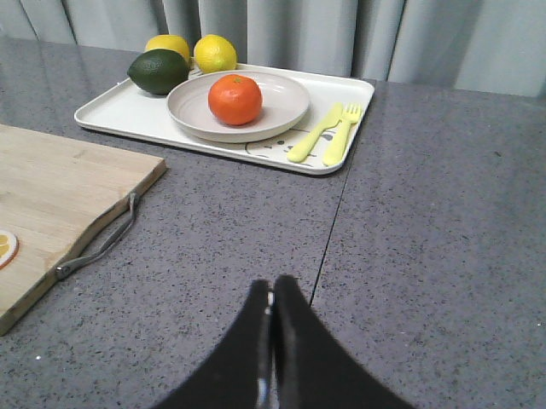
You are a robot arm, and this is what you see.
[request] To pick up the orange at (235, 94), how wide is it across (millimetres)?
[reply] 70
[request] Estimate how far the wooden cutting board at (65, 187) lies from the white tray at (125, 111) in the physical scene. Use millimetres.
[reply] 204
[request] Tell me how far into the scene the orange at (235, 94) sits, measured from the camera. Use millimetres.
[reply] 535
